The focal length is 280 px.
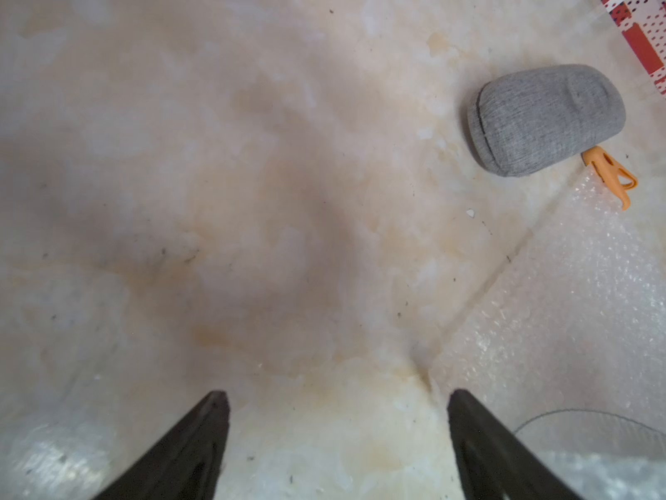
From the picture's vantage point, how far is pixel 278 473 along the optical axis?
120mm

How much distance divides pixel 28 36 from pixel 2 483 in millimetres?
147

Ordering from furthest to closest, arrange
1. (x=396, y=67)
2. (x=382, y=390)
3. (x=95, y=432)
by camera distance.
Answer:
(x=396, y=67), (x=382, y=390), (x=95, y=432)

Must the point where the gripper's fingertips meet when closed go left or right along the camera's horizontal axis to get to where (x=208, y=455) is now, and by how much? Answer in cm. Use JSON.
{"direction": "left", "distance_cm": 3.8}

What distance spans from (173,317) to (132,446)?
1.74 inches

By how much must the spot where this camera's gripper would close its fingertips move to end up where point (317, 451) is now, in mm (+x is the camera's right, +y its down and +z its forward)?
(-8, 36, 32)

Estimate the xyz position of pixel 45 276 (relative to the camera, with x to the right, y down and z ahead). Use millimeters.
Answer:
(-102, 9, 100)

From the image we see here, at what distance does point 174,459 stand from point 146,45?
0.148 metres

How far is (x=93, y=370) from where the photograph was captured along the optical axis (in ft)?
0.333

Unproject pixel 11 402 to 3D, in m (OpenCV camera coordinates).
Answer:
(-0.106, 0.047, 0.093)

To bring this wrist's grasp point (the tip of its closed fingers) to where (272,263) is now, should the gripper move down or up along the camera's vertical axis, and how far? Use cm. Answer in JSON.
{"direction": "up", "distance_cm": 4.4}

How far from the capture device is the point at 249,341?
0.123 metres

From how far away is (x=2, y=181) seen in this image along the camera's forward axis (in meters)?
0.099

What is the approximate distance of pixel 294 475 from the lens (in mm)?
123

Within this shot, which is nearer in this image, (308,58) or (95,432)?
(95,432)

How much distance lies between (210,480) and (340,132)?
0.486ft

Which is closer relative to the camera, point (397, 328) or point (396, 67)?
point (397, 328)

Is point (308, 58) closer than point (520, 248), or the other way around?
point (308, 58)

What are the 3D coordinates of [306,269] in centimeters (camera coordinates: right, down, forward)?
(-1.3, 0.9, 13.6)

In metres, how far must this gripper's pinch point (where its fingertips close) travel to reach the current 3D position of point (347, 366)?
0.043

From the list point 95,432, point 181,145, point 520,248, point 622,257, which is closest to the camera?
point 95,432

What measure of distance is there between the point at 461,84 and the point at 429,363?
0.177m

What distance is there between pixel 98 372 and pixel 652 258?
17.17 inches

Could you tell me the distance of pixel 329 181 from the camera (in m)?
0.147

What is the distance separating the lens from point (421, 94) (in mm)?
180

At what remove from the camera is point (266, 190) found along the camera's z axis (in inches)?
5.26

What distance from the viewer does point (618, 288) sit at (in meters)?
0.241
